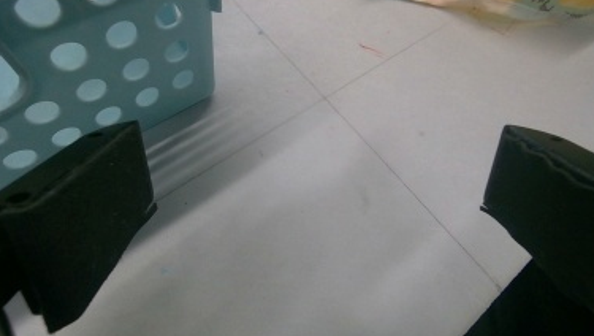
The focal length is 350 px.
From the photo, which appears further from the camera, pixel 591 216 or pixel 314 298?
pixel 314 298

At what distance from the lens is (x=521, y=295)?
133 mm

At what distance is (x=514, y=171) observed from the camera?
0.251ft

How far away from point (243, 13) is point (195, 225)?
11.6cm

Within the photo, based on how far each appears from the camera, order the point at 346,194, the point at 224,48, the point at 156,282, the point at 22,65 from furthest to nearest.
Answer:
the point at 224,48
the point at 346,194
the point at 156,282
the point at 22,65

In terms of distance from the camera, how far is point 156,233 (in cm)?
12.8

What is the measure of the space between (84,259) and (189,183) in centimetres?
7.5

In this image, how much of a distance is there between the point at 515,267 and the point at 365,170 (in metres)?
0.072

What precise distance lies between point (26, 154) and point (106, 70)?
40mm

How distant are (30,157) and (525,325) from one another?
7.28 inches

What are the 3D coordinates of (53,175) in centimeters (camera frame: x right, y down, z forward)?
(-4.3, 0.1, 6.0)

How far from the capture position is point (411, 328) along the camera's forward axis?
12.4cm

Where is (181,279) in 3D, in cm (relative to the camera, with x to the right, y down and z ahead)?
(-4.1, 4.0, 12.2)

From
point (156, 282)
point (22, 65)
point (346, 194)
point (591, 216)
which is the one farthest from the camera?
point (346, 194)

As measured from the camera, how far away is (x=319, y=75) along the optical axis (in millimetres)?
169

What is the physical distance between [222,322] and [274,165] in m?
0.063

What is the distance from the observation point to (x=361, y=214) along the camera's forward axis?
5.55 inches

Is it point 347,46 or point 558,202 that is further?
point 347,46

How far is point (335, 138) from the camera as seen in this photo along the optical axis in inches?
6.10

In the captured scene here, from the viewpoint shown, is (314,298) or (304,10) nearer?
(314,298)

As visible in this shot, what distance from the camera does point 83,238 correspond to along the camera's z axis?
64 mm

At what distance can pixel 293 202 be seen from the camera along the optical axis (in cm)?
14.0

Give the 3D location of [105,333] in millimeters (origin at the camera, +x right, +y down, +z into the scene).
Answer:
(-63, 55, 113)
